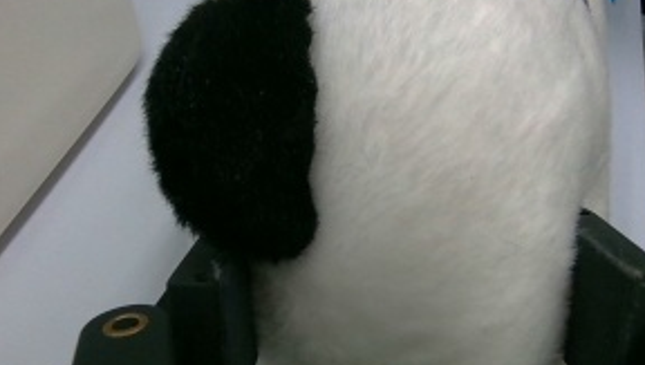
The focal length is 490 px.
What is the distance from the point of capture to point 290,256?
2.89 inches

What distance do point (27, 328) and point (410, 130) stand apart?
0.206m

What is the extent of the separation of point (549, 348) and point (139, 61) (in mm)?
301

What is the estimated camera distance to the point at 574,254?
0.076m

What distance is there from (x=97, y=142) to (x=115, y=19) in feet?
0.219

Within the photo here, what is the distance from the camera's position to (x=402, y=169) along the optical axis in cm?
6.4

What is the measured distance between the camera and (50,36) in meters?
0.227

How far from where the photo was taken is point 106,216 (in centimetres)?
24.2

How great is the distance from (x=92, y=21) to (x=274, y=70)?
9.04 inches

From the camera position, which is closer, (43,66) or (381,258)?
(381,258)

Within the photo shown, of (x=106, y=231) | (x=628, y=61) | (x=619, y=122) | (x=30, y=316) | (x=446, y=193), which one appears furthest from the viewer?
(x=628, y=61)

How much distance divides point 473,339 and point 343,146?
3.6 cm

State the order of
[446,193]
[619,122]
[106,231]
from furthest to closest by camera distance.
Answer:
[619,122] → [106,231] → [446,193]

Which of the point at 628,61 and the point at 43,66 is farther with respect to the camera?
the point at 628,61

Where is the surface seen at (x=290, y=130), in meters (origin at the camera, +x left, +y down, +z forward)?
(0.004, -0.007, 0.064)

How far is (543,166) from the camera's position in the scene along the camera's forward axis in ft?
0.219

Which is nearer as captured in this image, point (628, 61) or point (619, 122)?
point (619, 122)

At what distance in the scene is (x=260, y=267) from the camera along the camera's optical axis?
81 mm

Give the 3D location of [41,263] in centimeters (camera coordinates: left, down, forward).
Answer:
(12.5, 3.6, 22.5)

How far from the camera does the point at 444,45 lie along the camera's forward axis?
0.210 ft

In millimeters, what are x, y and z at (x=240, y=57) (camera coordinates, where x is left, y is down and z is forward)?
(10, -16, 63)

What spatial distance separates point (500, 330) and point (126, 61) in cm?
27.7

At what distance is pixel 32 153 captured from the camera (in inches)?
9.15
